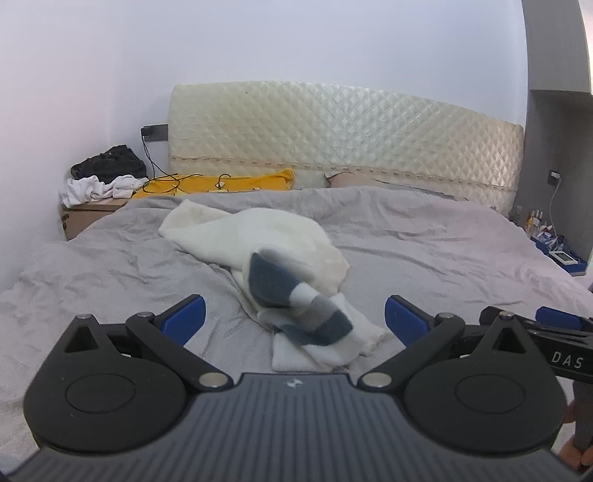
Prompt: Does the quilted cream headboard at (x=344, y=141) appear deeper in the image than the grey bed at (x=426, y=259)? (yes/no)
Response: yes

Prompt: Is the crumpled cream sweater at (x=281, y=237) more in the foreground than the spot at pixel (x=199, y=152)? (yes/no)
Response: yes

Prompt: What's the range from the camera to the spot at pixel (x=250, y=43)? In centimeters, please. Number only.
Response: 104.4

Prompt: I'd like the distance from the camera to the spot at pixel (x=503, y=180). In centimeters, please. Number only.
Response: 110.8

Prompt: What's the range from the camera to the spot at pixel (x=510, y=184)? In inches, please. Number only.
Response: 43.8

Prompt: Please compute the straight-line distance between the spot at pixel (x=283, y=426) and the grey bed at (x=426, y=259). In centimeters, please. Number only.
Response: 77.1

